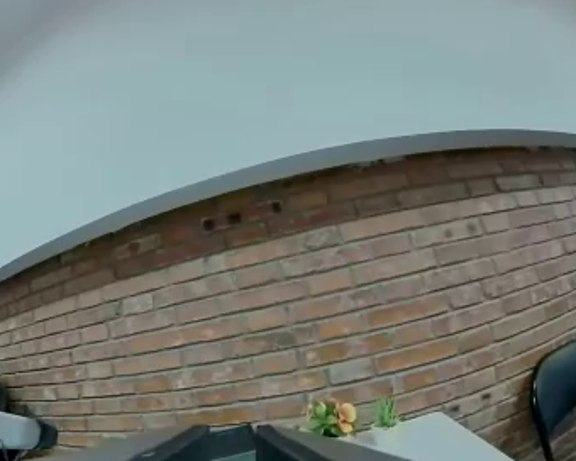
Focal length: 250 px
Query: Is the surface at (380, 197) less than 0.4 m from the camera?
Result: no
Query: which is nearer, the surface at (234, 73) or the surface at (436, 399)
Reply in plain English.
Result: Looks like the surface at (436, 399).
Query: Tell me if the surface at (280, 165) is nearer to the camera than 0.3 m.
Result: no
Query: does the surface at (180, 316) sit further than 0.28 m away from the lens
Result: yes
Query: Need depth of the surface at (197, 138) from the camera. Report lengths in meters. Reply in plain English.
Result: Roughly 0.64 m from the viewpoint.
